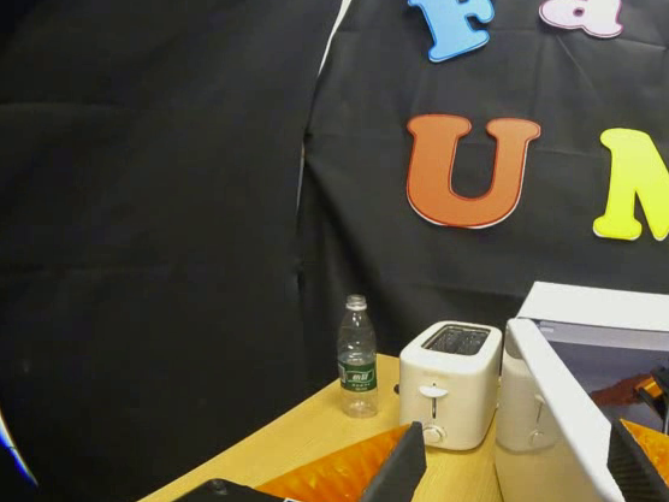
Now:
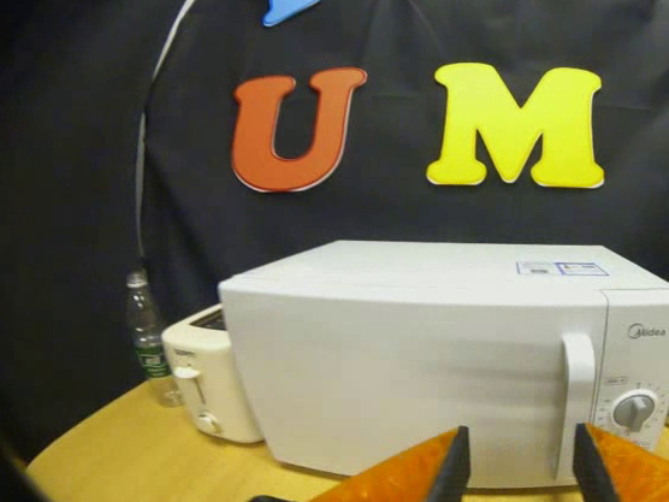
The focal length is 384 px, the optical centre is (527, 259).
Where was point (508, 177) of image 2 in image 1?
[658, 235]
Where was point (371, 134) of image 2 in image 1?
[542, 184]
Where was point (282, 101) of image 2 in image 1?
[458, 142]
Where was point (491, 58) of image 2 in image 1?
[646, 126]
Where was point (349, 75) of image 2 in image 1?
[524, 127]
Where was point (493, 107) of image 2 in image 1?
[649, 173]
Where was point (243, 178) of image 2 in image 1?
[419, 210]
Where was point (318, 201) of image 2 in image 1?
[490, 239]
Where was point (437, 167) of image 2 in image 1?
[602, 222]
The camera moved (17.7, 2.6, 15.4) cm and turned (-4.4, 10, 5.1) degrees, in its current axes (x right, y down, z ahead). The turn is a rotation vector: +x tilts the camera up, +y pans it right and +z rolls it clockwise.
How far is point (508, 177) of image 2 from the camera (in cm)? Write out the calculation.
In image 1: (658, 235)
Lens distortion: too large to triangulate
Depth by eye ≈ 69.9 cm
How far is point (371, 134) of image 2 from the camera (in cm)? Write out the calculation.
In image 1: (542, 184)
Lens distortion: too large to triangulate
Depth by eye ≈ 65.3 cm
